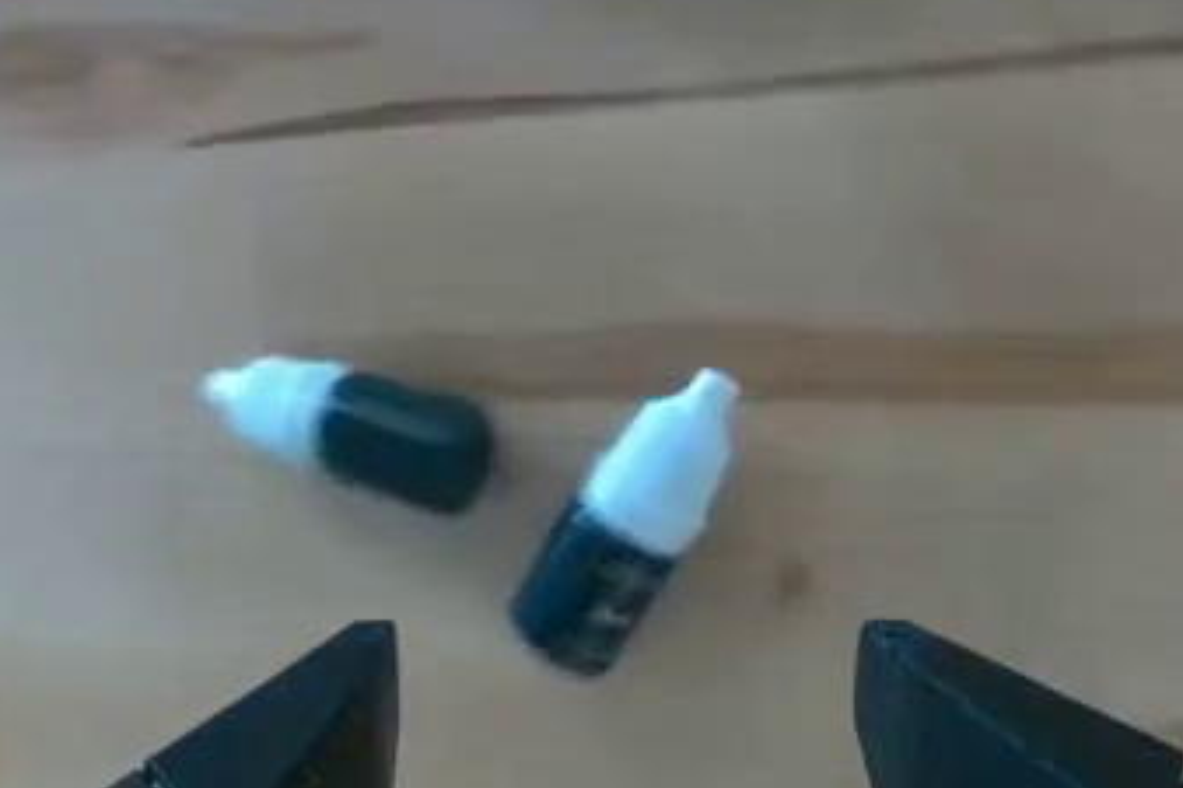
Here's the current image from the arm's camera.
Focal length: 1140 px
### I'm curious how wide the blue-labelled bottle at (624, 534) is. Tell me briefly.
The true width of the blue-labelled bottle at (624, 534) is 1.8 cm.

